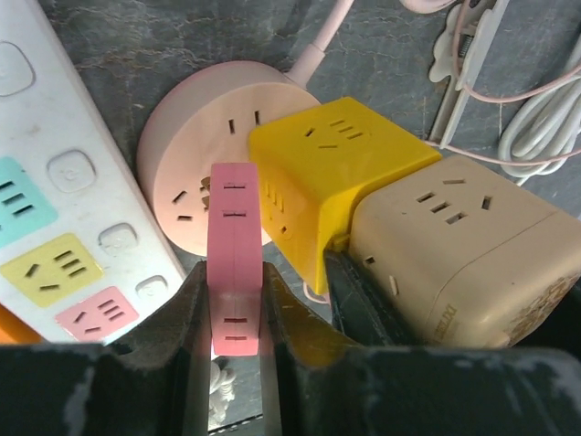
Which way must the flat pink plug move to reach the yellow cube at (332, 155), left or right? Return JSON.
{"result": "right"}
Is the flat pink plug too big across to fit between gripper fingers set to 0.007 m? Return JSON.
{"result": true}
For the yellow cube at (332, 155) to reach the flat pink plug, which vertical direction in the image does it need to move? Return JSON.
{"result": "down"}
